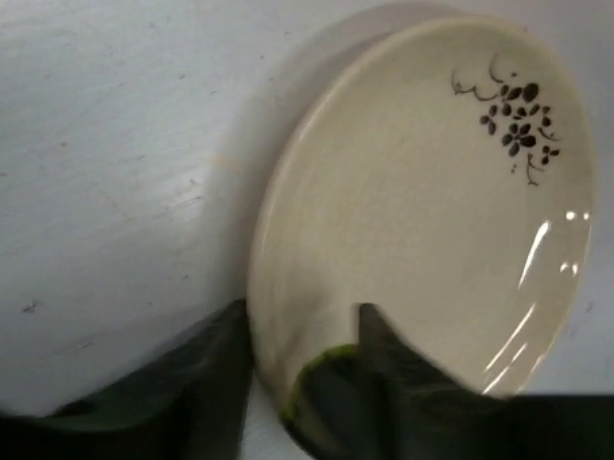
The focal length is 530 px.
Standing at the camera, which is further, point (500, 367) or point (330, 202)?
point (500, 367)

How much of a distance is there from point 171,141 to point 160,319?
0.046m

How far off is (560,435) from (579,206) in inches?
7.85

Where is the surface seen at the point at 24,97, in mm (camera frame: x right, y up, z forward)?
(-58, 27, 112)

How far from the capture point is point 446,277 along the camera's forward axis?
7.46 inches

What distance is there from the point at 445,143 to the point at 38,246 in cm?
12.4

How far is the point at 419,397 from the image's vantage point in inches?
3.08

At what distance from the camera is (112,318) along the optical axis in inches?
5.16

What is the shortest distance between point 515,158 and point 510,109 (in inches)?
0.77

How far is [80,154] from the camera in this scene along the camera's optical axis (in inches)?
4.71

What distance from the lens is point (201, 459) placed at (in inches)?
3.63

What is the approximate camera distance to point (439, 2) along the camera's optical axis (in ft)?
0.538

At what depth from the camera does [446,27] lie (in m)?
0.150

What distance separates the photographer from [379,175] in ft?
0.536

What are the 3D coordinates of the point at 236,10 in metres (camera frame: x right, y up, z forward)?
(-0.017, 0.053, 0.131)

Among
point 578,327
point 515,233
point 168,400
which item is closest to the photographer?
point 168,400

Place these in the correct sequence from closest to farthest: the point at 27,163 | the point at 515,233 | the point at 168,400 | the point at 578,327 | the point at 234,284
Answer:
the point at 168,400, the point at 27,163, the point at 234,284, the point at 515,233, the point at 578,327

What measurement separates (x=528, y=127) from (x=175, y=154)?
0.127m

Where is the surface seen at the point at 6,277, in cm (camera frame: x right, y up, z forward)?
(-6.6, -1.1, 11.7)

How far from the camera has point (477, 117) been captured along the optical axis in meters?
0.179

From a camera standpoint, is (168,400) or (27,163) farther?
(27,163)

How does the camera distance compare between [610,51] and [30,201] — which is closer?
[30,201]
